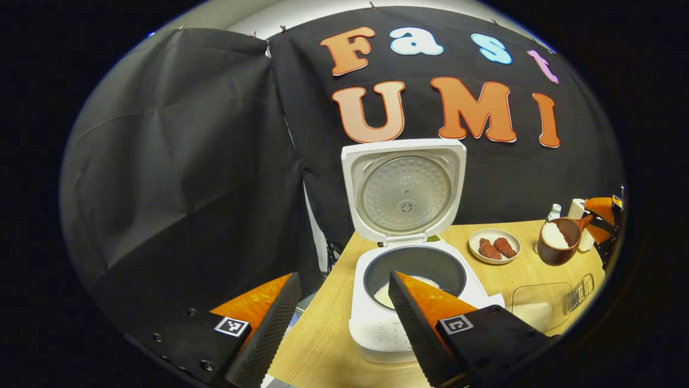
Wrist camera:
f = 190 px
distance from camera to the open cooker at [415, 269] (centimeters)?
39.1
What depth does the camera see the surface at [218, 220] at (centimeters)?
52.4
The surface at [406, 221] closer than the surface at [392, 175]?
No.
I want to know how far the surface at [488, 184] is from the camera. I need it in centimeters.
61.5
Give me the range from the camera to the surface at [304, 152]. I need it in centimeters.
96.0
Under 20 centimetres from the camera, the surface at [208, 201]?
No.
How much distance separates the camera from the surface at [243, 85] (centimeters)?
60.1
